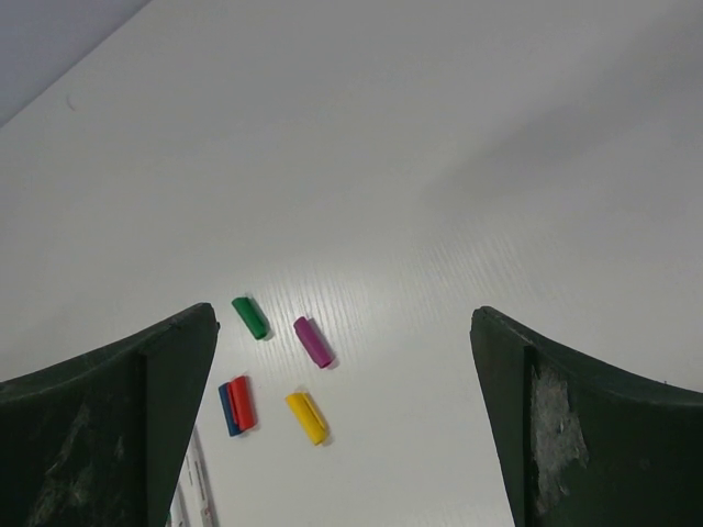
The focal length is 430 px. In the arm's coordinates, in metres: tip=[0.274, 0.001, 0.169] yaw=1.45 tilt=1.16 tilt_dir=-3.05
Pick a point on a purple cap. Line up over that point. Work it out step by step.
Purple cap: pixel (305, 332)
Where the gripper would land: (460, 334)
Gap right in the picture ≈ -0.115 m
Gap up in the picture ≈ 0.004 m
Picture right, in the arm's axes = (cos(yaw), sin(yaw)) = (cos(1.45), sin(1.45)) = (0.121, 0.993)
Picture up, in the arm's axes = (-sin(yaw), cos(yaw)) = (-0.993, 0.121)
Move = gap right × picture right + gap up × picture up = -0.115 × (0.121, 0.993) + 0.004 × (-0.993, 0.121) = (-0.018, -0.114) m
Target = tip + move = (0.274, 0.001) + (-0.018, -0.114) = (0.256, -0.113) m
Distance to move = √((-0.018)² + (-0.114)²) = 0.115 m
Lined up before moving (within 0.02 m)? 0.115 ≥ 0.02, so no
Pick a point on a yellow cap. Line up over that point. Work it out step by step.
Yellow cap: pixel (299, 401)
Where the gripper would land: (460, 334)
Gap right in the picture ≈ -0.121 m
Gap up in the picture ≈ -0.047 m
Picture right, in the arm's axes = (cos(yaw), sin(yaw)) = (cos(1.45), sin(1.45)) = (0.121, 0.993)
Picture up, in the arm's axes = (-sin(yaw), cos(yaw)) = (-0.993, 0.121)
Move = gap right × picture right + gap up × picture up = -0.121 × (0.121, 0.993) + (-0.047) × (-0.993, 0.121) = (0.032, -0.126) m
Target = tip + move = (0.274, 0.001) + (0.032, -0.126) = (0.306, -0.125) m
Distance to move = √(0.032² + (-0.126)²) = 0.130 m
Lined up before moving (within 0.02 m)? 0.130 ≥ 0.02, so no
